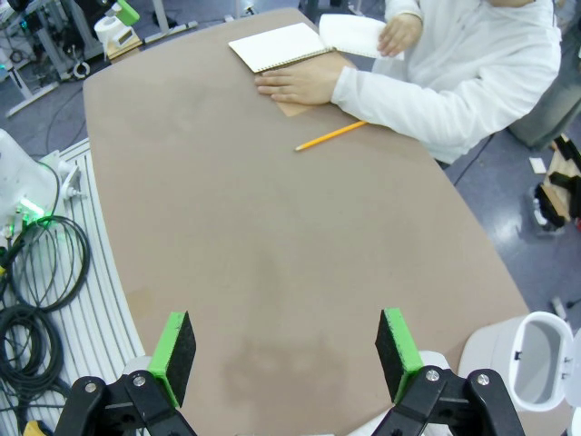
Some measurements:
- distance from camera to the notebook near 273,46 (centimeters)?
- Looks like 68.6 cm.
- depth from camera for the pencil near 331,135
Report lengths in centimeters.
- 58.8 cm.
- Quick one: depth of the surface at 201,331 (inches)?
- The camera is 17.7 in from the surface at 201,331.
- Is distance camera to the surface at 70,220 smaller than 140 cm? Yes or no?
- yes
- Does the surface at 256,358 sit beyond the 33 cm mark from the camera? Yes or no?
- yes
